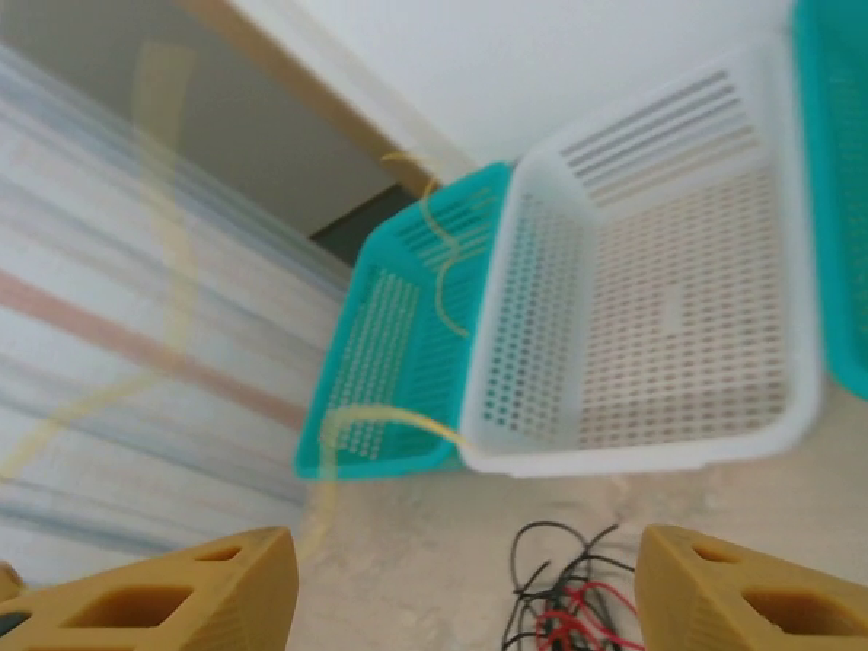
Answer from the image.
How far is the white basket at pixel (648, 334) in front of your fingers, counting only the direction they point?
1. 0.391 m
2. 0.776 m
1.
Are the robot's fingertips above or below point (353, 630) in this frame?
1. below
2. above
2.
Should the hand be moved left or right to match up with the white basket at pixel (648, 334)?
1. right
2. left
1.
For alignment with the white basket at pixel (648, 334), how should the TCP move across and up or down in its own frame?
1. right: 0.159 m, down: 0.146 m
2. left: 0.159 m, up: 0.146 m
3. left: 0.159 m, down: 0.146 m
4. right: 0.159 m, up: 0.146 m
1.
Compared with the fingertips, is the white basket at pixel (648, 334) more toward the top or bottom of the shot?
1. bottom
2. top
2.
